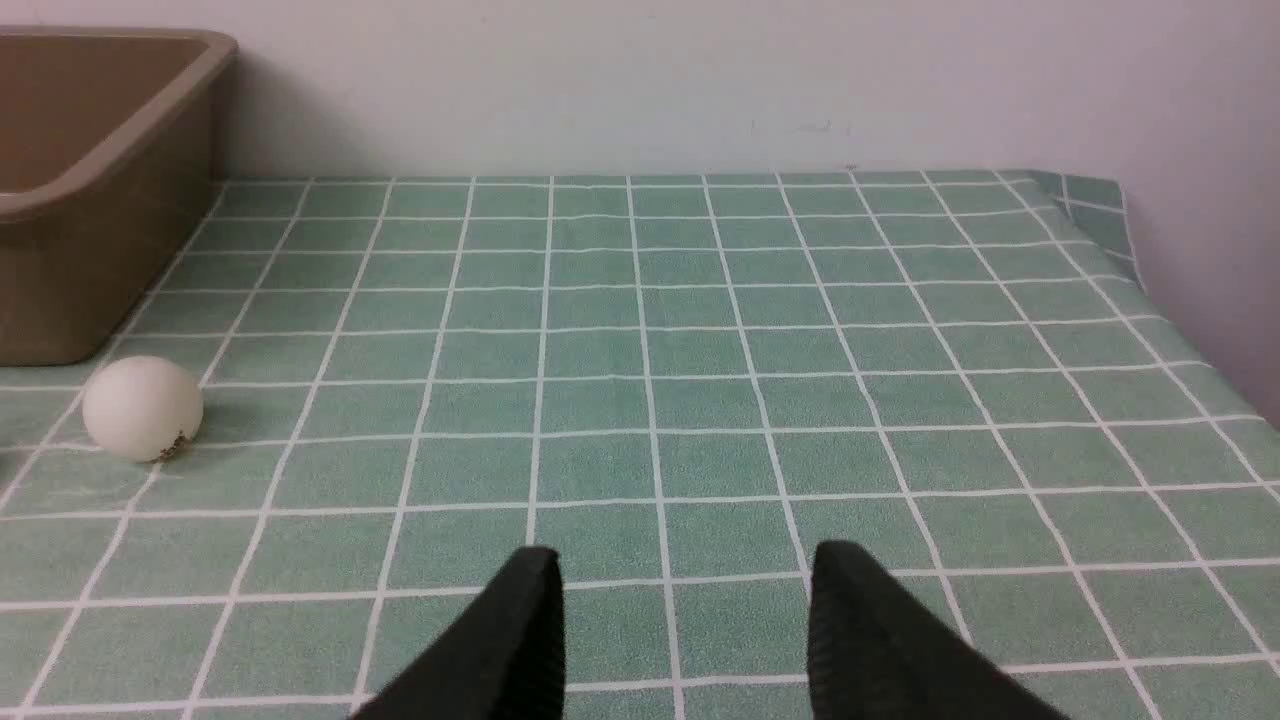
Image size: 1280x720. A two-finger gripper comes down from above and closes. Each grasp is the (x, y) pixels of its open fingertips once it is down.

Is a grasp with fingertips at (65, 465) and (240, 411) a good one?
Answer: Yes

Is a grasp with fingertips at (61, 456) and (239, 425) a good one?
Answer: Yes

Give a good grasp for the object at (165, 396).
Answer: [[66, 464], [235, 403]]

